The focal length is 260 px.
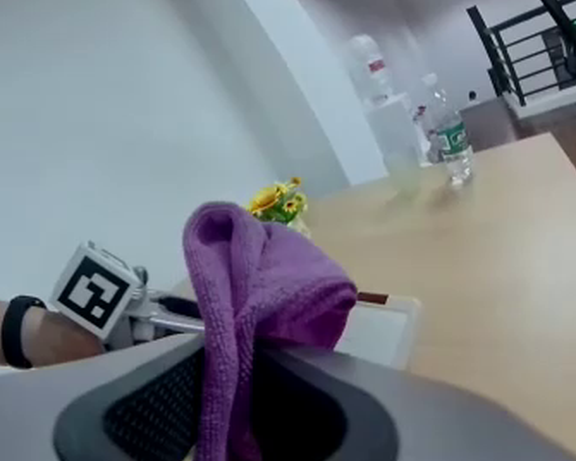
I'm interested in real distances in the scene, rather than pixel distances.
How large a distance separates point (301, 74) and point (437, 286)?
112.7 centimetres

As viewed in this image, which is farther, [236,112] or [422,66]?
[422,66]

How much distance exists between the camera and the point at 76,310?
17.9 centimetres

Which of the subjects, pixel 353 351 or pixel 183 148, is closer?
pixel 353 351

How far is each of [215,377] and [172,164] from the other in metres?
0.948

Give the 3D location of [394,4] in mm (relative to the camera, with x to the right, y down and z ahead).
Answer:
(2419, -4523, 4205)

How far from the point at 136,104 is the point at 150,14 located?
52.9 cm

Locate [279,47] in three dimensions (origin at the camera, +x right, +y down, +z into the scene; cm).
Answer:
(-1.0, -83.8, 103.8)

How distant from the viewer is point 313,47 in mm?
1257

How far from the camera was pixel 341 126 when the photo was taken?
1301mm

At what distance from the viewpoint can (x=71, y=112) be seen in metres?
0.626

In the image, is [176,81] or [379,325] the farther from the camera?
[176,81]

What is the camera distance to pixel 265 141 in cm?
126.4

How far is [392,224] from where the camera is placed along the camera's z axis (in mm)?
541

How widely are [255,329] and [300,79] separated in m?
1.248

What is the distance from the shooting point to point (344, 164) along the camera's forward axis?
125.8 cm

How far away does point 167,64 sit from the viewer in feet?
2.978

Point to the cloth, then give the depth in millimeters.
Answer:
(246,295), 98 millimeters
